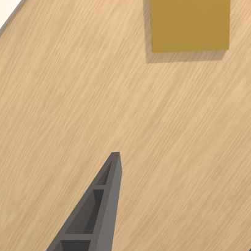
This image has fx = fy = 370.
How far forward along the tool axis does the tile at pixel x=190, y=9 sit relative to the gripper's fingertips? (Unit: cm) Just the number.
22.7
